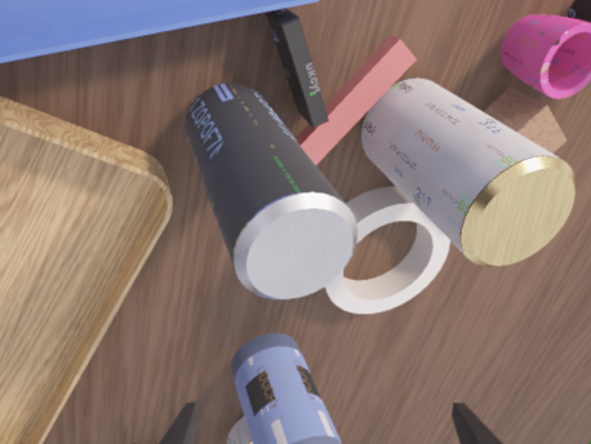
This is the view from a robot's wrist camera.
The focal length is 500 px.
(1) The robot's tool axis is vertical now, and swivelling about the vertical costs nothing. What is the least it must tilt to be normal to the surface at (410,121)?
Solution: Approx. 90°
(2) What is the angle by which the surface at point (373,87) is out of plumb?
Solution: Approx. 90°
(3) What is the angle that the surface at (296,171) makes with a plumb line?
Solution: Approx. 0°
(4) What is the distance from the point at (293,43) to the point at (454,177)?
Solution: Approx. 11 cm
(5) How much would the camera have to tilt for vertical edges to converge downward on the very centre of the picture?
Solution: Approx. 40°
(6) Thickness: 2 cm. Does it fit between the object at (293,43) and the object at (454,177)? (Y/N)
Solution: Y
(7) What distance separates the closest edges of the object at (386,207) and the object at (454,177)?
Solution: Approx. 2 cm
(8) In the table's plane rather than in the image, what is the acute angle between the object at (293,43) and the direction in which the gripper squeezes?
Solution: Approx. 72°
